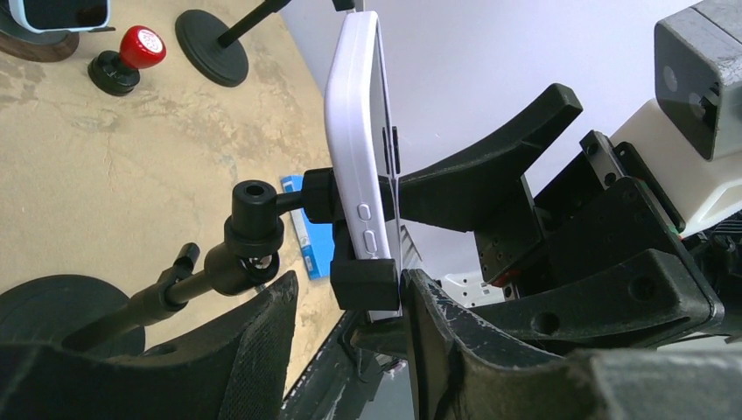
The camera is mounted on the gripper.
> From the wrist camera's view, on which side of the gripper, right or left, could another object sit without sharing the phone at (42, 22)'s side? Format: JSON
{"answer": "right"}
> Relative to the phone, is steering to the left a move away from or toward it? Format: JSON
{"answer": "toward"}
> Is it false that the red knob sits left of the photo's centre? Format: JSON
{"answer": "no"}
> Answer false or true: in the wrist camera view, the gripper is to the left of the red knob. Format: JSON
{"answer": "false"}
